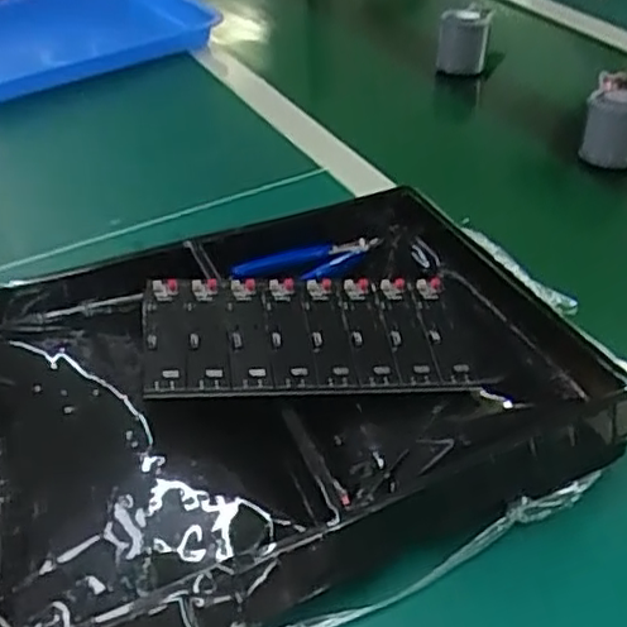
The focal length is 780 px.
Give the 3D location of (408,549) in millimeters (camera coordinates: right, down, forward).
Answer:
(49, 122, 402)

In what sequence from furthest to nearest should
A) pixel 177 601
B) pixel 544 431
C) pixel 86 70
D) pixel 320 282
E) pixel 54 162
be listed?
1. pixel 86 70
2. pixel 54 162
3. pixel 320 282
4. pixel 544 431
5. pixel 177 601

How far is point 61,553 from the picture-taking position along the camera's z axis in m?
0.41

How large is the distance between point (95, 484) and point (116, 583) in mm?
62

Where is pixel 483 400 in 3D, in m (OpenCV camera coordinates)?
(0.101, 0.052, 0.465)

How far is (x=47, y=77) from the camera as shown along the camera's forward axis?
958mm

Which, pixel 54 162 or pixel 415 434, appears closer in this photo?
pixel 415 434

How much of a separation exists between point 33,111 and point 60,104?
0.105 feet

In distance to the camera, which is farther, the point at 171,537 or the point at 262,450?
the point at 262,450

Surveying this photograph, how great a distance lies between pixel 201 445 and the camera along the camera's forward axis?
0.45 metres

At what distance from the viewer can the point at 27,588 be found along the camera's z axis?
396mm

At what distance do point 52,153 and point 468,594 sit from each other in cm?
59.7

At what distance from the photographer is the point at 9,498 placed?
433 mm

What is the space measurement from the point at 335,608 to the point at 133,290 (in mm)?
279

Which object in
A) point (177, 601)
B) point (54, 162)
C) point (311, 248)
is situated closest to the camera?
point (177, 601)

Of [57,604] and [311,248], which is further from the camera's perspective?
[311,248]

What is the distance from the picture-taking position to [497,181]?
1113 mm

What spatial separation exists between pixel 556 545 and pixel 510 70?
77.2 cm

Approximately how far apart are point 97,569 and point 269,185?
1.375 ft

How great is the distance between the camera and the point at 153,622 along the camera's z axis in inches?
14.43

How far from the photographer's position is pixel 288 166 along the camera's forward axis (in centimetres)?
73.5

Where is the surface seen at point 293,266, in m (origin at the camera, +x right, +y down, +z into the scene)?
(-0.015, -0.036, 0.594)

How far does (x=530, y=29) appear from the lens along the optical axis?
102.4cm
